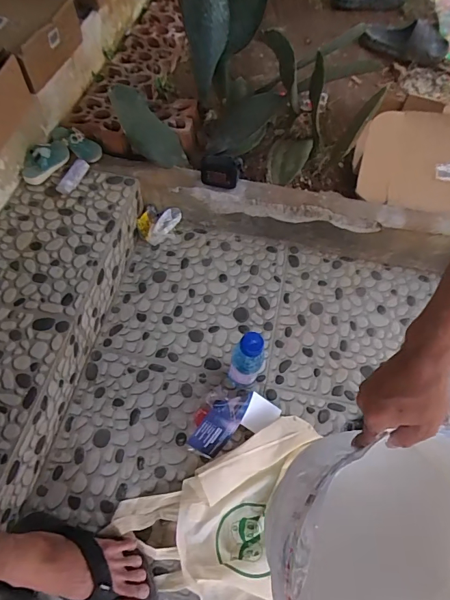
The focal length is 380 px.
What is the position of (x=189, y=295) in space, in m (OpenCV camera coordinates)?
(-0.095, -0.012, 1.009)

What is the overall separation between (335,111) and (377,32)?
477mm

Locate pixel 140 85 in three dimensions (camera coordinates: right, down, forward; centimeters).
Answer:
(-26.6, -67.7, 120.1)

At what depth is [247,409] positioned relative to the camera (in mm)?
835

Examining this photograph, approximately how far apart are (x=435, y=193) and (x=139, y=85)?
935 mm

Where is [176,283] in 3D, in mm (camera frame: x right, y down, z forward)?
(-130, -45, 1029)

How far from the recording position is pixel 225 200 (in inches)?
39.98

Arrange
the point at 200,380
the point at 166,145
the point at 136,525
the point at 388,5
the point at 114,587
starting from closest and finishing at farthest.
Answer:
1. the point at 114,587
2. the point at 136,525
3. the point at 200,380
4. the point at 166,145
5. the point at 388,5

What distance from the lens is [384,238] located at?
39.55 inches

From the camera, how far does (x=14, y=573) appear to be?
0.572 metres

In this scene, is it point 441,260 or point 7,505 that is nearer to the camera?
point 7,505

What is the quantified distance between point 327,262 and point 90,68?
1009 mm

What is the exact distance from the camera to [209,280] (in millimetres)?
1029

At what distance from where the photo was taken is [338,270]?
107.1 cm

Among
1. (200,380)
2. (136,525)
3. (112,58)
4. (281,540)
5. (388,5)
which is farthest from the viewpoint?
(388,5)

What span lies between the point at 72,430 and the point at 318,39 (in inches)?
63.31

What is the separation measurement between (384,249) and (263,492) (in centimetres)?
69.1

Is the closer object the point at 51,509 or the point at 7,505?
the point at 7,505

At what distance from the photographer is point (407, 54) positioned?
146.8cm

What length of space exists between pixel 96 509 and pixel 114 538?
0.222 feet

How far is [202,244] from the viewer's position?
3.589 ft

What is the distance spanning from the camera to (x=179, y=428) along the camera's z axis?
0.831 metres

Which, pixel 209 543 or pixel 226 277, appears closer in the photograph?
pixel 209 543
